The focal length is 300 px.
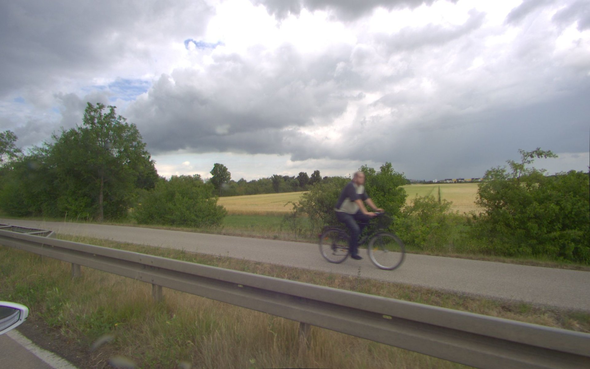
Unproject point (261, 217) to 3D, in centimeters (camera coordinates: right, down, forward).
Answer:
(-290, 220, 2548)

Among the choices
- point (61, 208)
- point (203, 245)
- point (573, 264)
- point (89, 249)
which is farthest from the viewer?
point (61, 208)

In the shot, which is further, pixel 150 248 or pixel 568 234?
pixel 150 248

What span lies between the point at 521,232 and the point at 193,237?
9067 millimetres

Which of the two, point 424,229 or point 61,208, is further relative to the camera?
point 61,208

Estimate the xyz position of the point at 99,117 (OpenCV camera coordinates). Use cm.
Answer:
(-1046, -372, 1611)

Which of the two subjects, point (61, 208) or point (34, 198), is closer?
point (61, 208)

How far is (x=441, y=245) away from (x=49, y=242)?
28.0 ft

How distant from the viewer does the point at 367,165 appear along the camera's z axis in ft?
31.5

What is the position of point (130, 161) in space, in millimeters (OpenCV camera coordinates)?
(-10346, -1734, 18911)

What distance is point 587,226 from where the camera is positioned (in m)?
6.41

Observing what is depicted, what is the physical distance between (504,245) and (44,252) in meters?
9.28

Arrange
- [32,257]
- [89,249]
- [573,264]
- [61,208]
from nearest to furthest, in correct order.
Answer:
[32,257], [573,264], [89,249], [61,208]

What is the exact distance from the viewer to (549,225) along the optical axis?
6840mm

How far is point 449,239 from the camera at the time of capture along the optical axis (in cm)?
849

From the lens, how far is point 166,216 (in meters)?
14.0

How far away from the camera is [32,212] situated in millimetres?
19318

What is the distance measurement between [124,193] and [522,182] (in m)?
17.4

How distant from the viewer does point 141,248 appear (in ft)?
25.9

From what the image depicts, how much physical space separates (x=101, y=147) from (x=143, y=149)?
2126mm

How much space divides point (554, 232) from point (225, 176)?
3028 inches

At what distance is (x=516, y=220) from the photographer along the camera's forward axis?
7474 mm

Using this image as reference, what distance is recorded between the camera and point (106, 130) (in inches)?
594
